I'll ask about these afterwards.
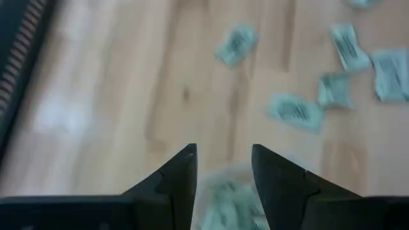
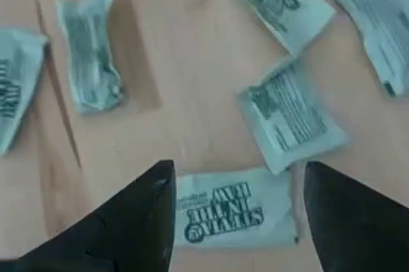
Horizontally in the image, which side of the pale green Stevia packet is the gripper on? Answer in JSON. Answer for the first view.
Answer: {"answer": "left"}
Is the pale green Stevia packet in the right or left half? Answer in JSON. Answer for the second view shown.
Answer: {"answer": "left"}
